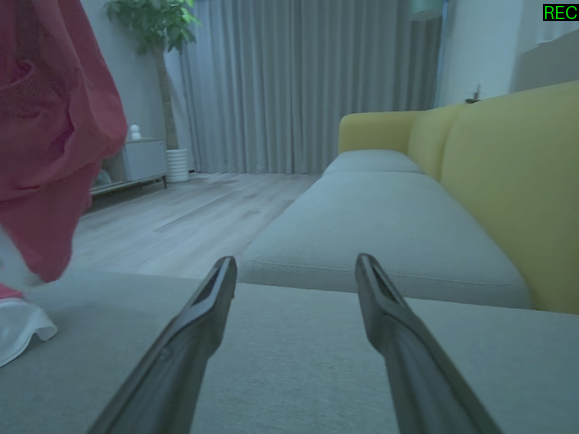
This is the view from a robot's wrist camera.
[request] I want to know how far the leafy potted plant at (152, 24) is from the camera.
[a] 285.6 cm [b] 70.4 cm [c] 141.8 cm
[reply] [a]
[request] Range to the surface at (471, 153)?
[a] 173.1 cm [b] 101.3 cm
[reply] [b]
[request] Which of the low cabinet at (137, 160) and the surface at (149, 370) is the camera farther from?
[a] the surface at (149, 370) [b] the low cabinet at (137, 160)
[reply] [b]
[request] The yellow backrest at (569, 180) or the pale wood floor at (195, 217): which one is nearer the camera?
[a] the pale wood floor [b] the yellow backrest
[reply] [b]
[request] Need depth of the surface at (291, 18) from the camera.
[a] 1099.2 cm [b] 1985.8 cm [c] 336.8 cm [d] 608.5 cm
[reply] [c]
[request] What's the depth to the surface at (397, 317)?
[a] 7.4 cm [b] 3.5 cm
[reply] [a]
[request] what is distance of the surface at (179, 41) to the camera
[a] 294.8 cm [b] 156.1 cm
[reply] [a]
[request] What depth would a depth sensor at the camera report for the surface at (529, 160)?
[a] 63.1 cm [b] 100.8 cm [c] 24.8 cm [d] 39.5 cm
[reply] [a]
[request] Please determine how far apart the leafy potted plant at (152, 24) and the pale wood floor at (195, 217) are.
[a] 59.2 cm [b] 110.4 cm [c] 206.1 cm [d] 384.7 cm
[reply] [c]
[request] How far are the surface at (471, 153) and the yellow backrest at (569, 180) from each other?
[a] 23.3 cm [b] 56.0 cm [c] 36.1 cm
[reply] [b]
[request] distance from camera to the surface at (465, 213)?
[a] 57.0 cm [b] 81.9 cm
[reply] [b]
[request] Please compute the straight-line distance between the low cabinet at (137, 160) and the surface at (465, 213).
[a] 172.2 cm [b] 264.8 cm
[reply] [b]
